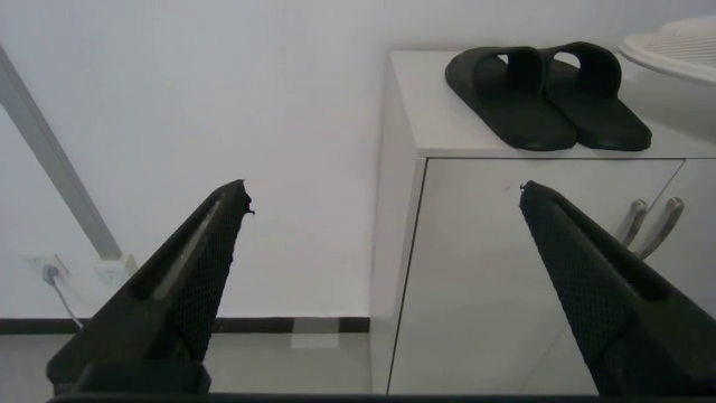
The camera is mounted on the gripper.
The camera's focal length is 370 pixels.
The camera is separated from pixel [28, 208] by 672 millimetres.
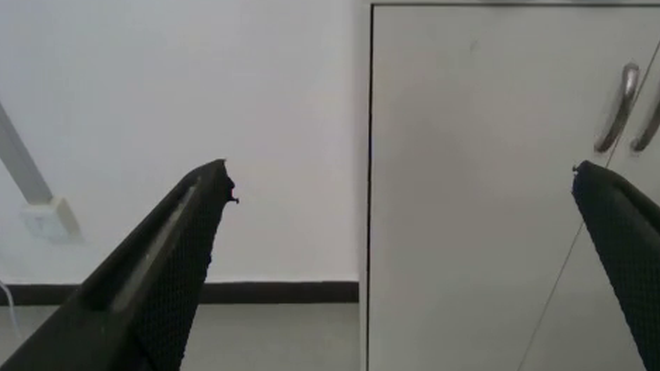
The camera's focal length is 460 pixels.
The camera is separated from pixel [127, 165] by 777 millimetres.
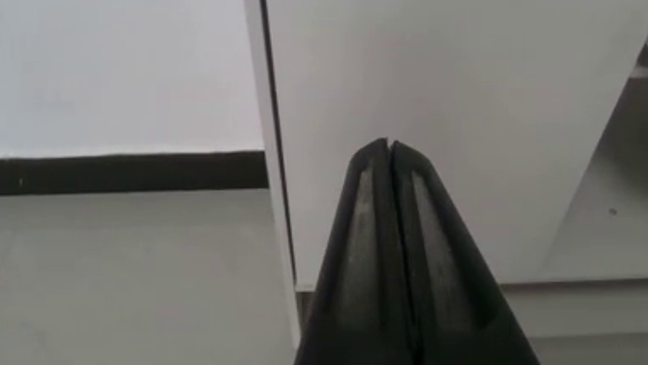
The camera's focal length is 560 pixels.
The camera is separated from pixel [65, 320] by 645 millimetres.
